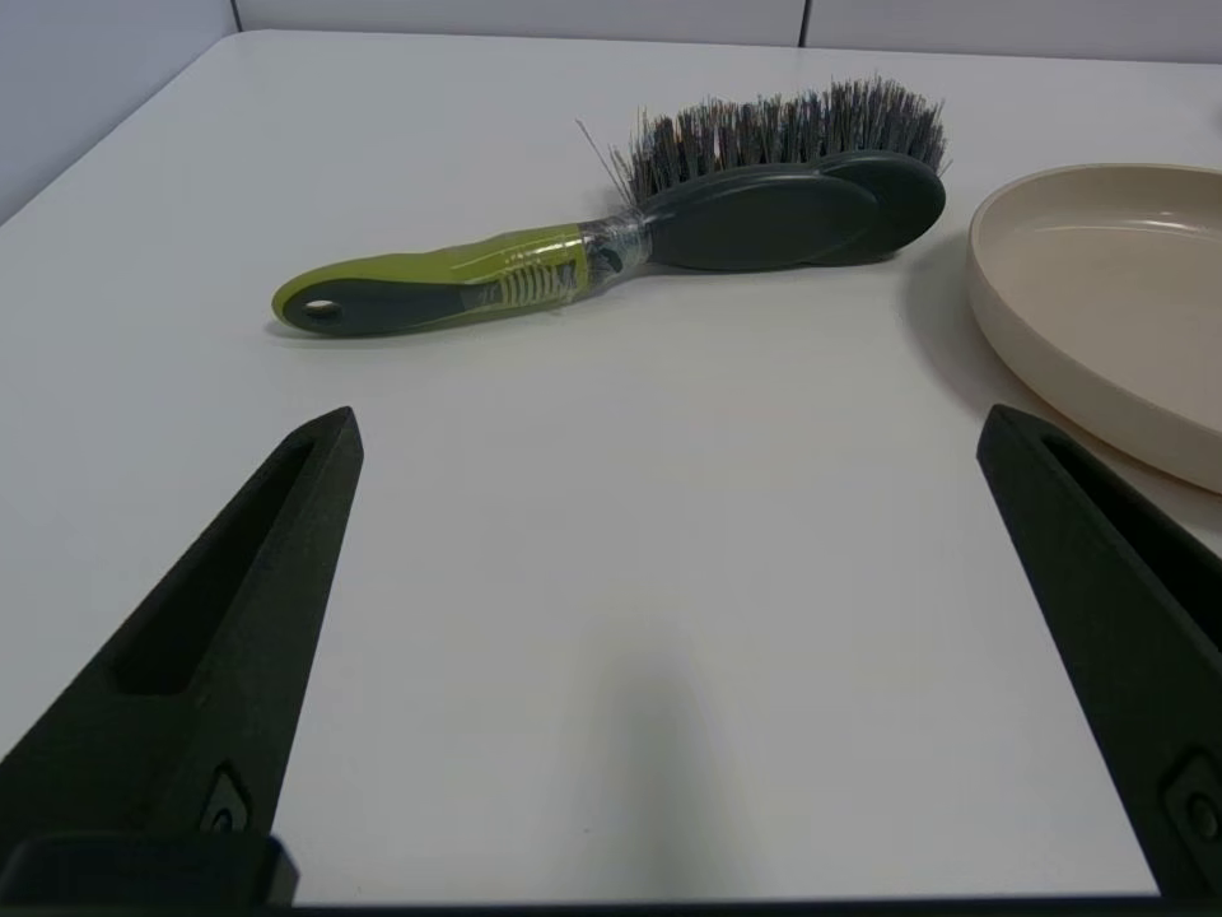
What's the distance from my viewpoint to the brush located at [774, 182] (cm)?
32.5 cm from the camera.
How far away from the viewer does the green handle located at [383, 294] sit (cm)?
About 29.8 cm from the camera.
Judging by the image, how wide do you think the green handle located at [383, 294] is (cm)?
Close to 2.5 cm.
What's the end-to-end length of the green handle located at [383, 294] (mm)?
Maybe 116 mm.
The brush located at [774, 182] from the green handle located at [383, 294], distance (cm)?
~15.8 cm
